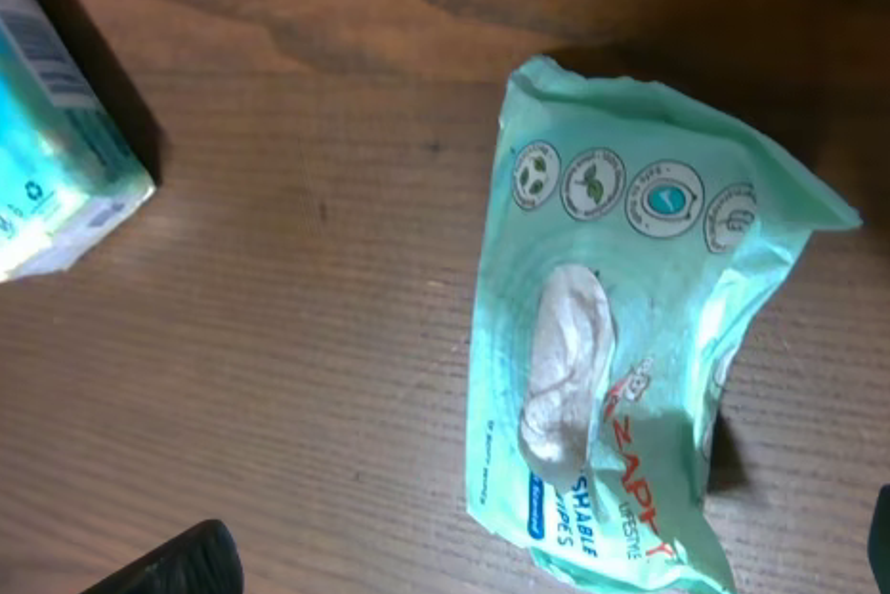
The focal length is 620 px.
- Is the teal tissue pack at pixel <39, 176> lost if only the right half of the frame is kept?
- yes
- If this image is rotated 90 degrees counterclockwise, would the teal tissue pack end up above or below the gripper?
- below
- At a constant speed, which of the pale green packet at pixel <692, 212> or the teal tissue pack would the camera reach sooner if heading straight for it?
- the pale green packet
